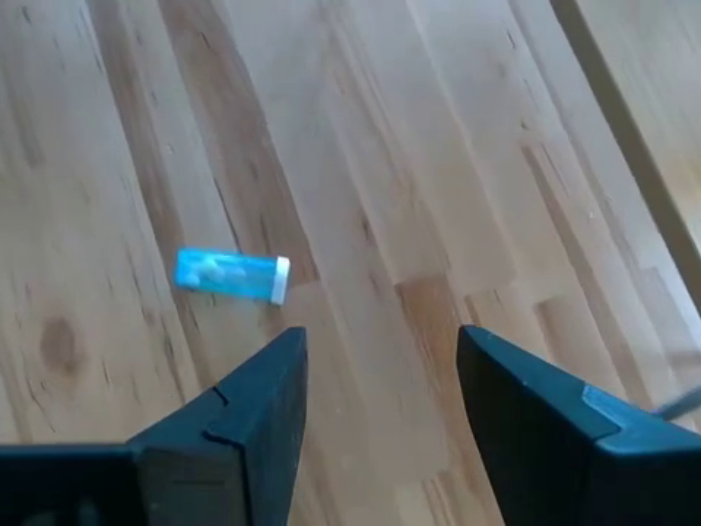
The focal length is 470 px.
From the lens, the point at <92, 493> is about 0.03 meters away.
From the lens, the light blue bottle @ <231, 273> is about 0.27 meters away.
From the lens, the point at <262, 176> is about 0.30 meters away.
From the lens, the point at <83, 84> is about 0.29 meters away.
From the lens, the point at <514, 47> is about 0.37 meters away.
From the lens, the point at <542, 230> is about 0.34 meters away.
